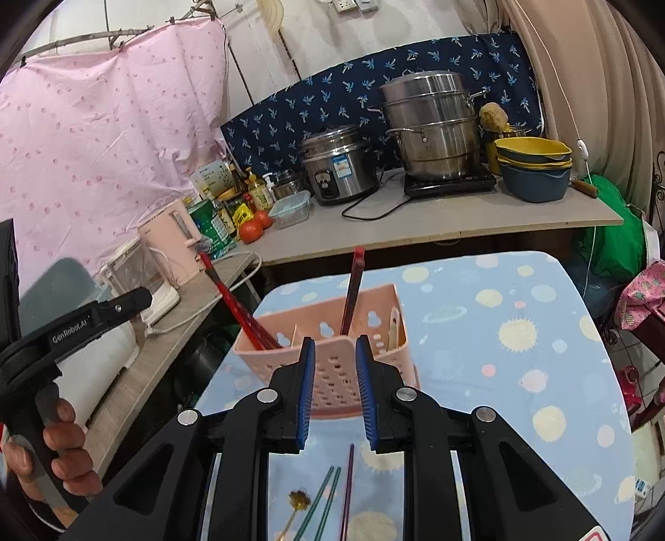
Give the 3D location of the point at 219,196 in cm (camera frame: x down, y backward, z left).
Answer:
(-34.8, -110.8, 52.3)

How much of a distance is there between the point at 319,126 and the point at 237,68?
1.986 feet

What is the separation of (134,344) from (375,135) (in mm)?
1122

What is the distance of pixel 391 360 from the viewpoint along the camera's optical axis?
25.2 cm

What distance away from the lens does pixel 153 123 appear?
0.787 metres

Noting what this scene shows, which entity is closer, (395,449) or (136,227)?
(395,449)

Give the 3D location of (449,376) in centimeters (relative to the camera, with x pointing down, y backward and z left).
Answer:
(13.7, -29.8, -15.3)

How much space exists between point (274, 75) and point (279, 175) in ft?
1.779

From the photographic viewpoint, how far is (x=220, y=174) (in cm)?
115.1

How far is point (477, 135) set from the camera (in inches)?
24.13

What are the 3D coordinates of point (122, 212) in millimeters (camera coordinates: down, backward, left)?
(-210, -677, 727)

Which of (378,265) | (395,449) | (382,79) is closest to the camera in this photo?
(395,449)

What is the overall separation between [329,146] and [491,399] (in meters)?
0.822

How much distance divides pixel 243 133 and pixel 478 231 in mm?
1143

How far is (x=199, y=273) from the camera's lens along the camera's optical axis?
0.777m

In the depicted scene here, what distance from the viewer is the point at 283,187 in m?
1.087

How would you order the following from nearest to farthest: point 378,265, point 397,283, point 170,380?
point 397,283, point 378,265, point 170,380

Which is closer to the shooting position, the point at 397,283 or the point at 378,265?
the point at 397,283

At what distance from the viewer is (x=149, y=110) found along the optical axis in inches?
29.62

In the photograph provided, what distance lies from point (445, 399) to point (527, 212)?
19.73 inches

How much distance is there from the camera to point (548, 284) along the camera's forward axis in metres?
0.344

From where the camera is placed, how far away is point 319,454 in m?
0.270

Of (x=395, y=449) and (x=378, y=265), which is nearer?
(x=395, y=449)
